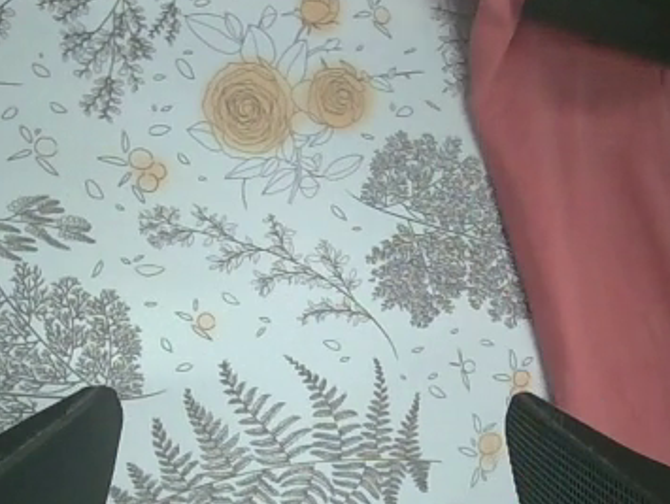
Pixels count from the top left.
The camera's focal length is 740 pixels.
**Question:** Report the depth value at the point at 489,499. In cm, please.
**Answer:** I'd say 36.4 centimeters.

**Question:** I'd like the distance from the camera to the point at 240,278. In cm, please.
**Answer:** That's 31.9 centimeters.

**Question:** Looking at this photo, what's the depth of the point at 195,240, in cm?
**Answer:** Somewhere near 31.2 centimeters.

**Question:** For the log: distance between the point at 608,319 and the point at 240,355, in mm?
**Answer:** Just about 194 millimeters.

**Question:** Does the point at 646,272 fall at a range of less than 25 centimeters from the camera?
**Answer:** No.

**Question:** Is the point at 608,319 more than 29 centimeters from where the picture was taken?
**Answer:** Yes.

